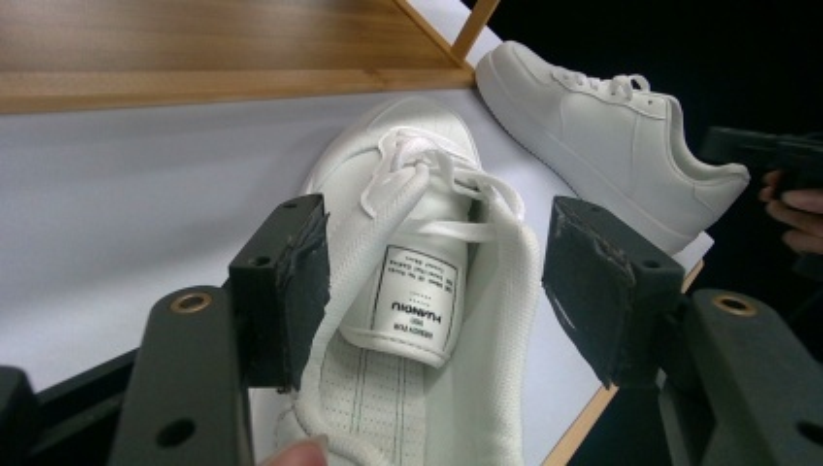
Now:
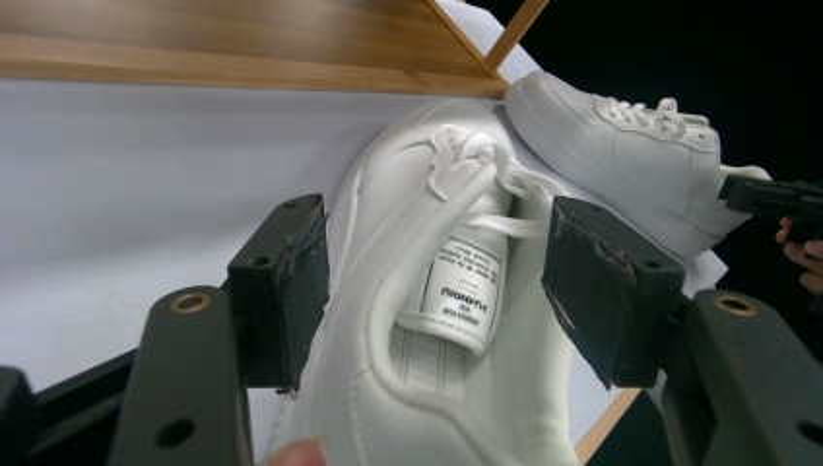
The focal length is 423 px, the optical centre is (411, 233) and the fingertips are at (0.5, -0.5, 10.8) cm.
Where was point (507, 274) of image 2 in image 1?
[466, 281]
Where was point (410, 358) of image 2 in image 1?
[367, 376]
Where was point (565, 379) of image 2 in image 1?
[517, 393]
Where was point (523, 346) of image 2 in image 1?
[478, 358]
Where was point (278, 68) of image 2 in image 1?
[241, 80]
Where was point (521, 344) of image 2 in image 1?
[476, 356]
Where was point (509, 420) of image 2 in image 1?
[468, 435]
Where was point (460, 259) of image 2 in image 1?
[411, 269]
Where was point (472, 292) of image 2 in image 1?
[425, 303]
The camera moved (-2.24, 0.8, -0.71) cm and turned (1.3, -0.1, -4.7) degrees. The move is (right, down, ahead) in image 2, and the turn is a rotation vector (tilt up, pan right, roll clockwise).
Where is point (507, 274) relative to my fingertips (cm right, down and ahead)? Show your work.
Match in image 1: (466, 281)
Lens distortion: small
Without the rotation = (466, 281) rotated by (-1.3, 0.1, 4.7) degrees = (462, 295)
Shift in x = 462 - 507 = -45 px
Pixels from centre = 462 - 411 = 51 px
Depth = (focal length × move right - pixels from centre × move ahead) / shift = (423 × (-2.24) - 51 × (-0.71)) / (-45) = (-947.52 - (-36.21)) / (-45) = -911.31 / (-45) = 20.3 cm
Right of the camera = (x - centre x) × depth / focal length = (507 - 411) × 20.3 / 423 = 4.6 cm
Down from the camera = (y - centre y) × depth / focal length = (274 - 233) × 20.3 / 423 = 2.0 cm
Offset = (right, down, depth) - fingertips = (4.6, 2.0, 20.3) - (0.5, -0.5, 10.8) = (4.1, 2.5, 9.5) cm
Would the fingertips close on that exact spot? no
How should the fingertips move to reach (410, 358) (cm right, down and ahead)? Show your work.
Match in image 1: (367, 376)
Lens distortion: small
Without the rotation = (367, 376) rotated by (-1.3, 0.1, 4.7) degrees = (355, 383)
Shift in x = 355 - 410 = -55 px
Pixels from centre = 355 - 411 = -56 px
Depth = (focal length × move right - pixels from centre × move ahead) / shift = (423 × (-2.24) - (-56) × (-0.71)) / (-55) = (-947.52 - 39.76) / (-55) = -987.28 / (-55) = 18.0 cm
Right of the camera = (x - centre x) × depth / focal length = (410 - 411) × 18.0 / 423 = 0.0 cm
Down from the camera = (y - centre y) × depth / focal length = (358 - 233) × 18.0 / 423 = 5.3 cm
Offset = (right, down, depth) - fingertips = (0.0, 5.3, 18.0) - (0.5, -0.5, 10.8) = (-0.5, 5.8, 7.2) cm
Would the fingertips close on that exact spot? no
